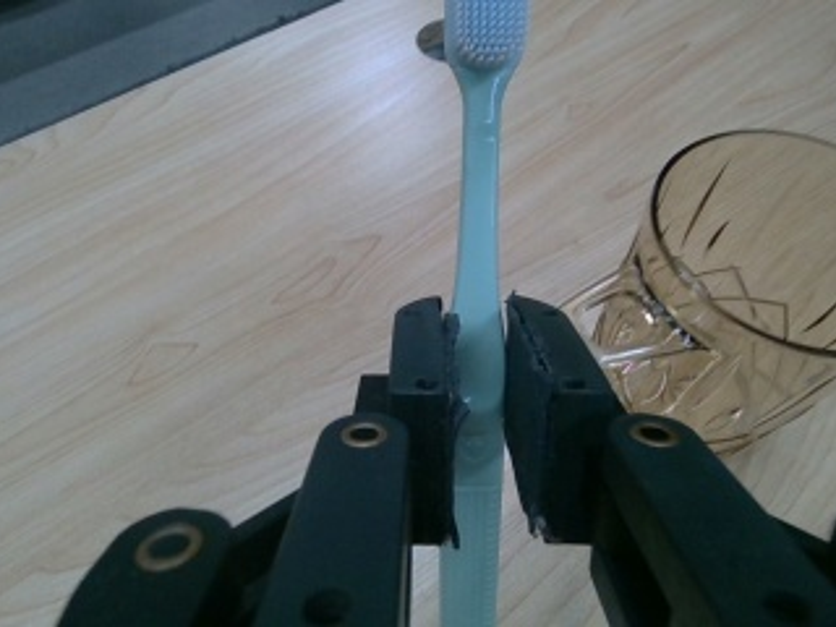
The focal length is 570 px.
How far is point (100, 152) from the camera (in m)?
0.318
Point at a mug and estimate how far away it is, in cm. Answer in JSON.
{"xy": [766, 280], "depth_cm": 20.6}
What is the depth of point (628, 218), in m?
0.283
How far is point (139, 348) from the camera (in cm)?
25.0
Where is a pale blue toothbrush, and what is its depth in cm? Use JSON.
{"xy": [474, 236], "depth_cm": 9.7}
